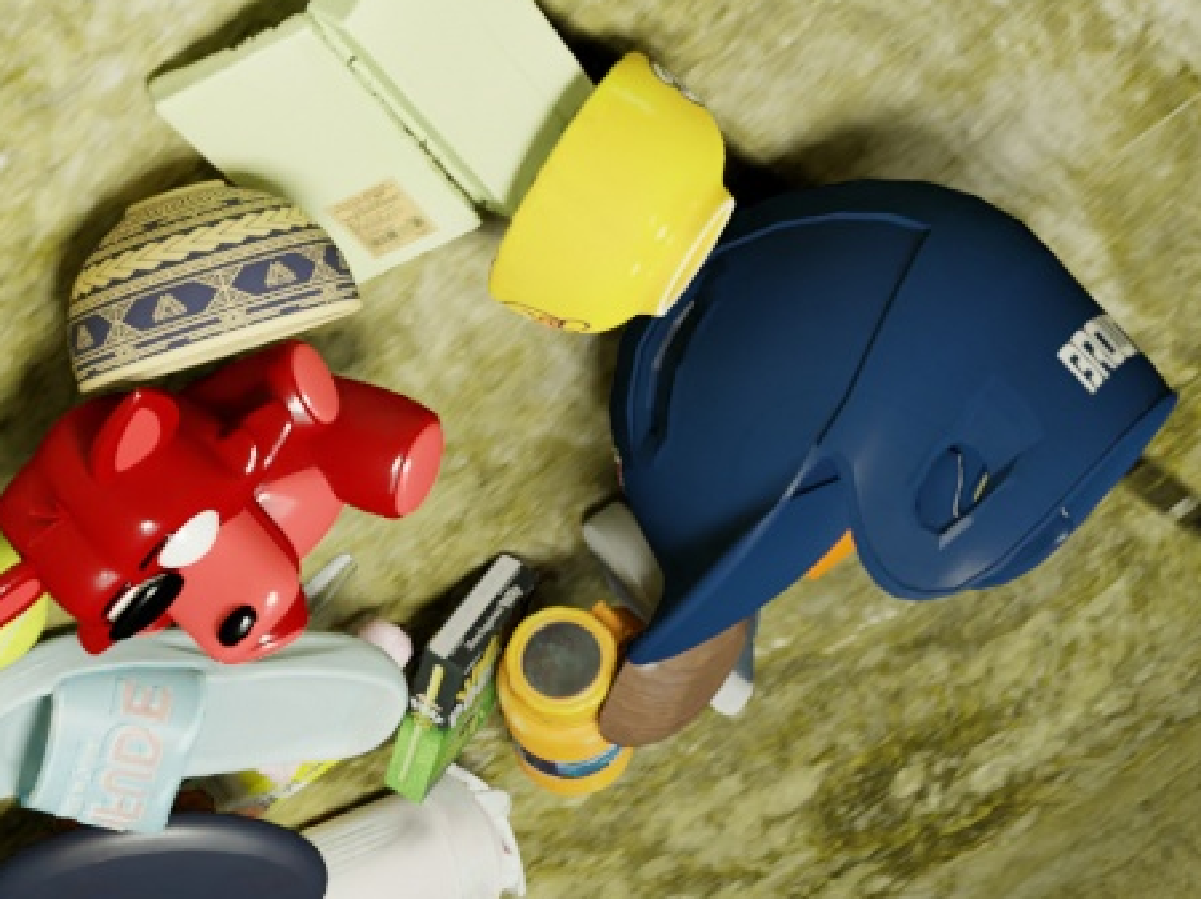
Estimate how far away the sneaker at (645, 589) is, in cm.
142.2
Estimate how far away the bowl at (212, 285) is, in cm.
93.2
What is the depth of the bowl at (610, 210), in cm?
101.9
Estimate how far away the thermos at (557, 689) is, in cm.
141.5
